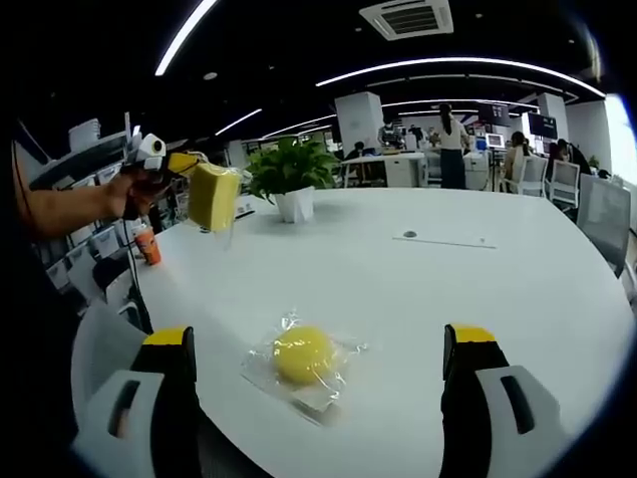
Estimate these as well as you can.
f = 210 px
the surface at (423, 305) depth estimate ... 31.2 cm
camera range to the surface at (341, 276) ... 44.4 cm
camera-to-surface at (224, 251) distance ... 69.6 cm
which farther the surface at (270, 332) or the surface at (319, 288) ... the surface at (319, 288)
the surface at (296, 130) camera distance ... 589.7 cm
